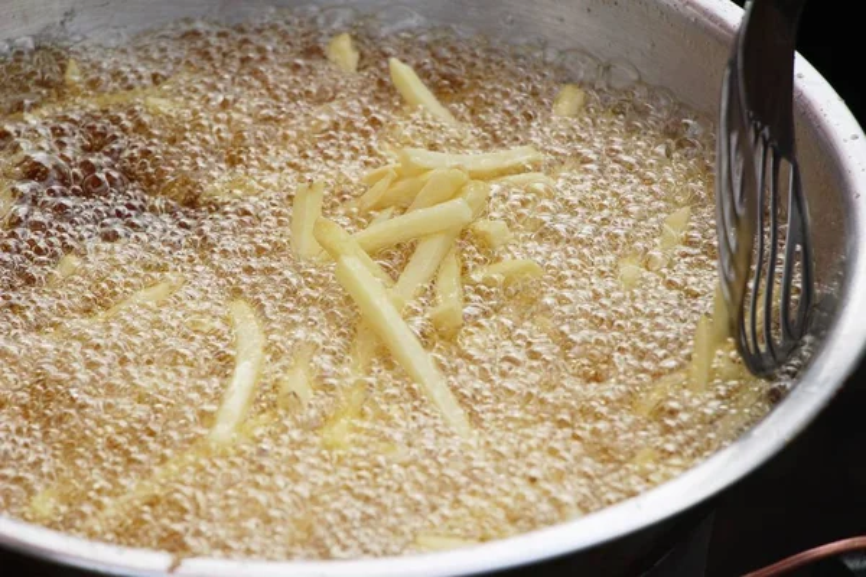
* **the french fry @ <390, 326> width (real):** 0.9 centimetres.
